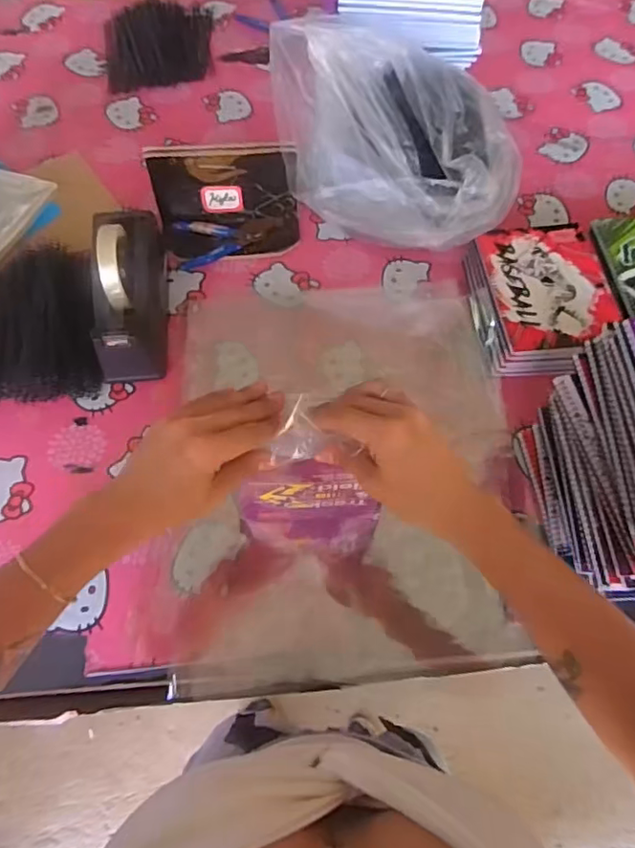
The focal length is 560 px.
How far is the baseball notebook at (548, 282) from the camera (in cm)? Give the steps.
Opposite edges: (532, 229), (568, 347)
Actual size ~ 16.1 cm
Size in the image = sqrt((568 - 532)**2 + (347 - 229)**2) = 123 px
Distance = focal length * actual size / size in the image = 560 * 16.1 / 123 = 73.3 cm
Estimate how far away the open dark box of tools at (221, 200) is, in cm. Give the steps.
Opposite edges: (156, 205), (297, 205)
Actual size ~ 19.2 cm
Size in the image = 297 - 156 = 141 px
Distance = focal length * actual size / size in the image = 560 * 19.2 / 141 = 76.3 cm
